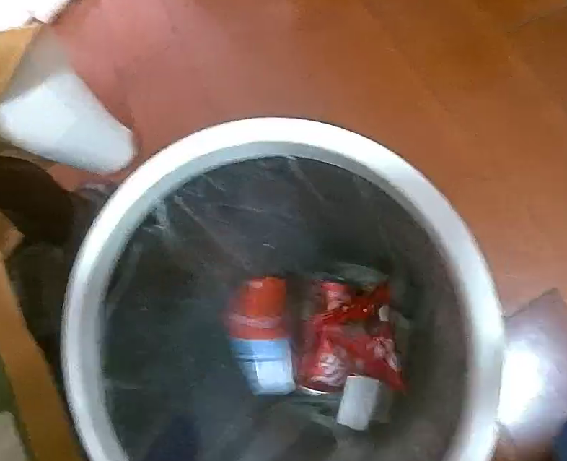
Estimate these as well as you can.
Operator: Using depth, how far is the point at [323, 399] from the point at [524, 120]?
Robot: Around 36.8 cm.
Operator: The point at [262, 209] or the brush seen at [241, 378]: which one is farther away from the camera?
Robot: I can't tell, because I don't see any brush.
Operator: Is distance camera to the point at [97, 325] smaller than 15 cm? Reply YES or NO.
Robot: NO.
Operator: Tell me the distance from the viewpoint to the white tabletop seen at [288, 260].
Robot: No white tabletop in view, so I can't say.
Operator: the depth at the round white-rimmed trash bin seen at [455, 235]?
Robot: Around 18.3 cm.
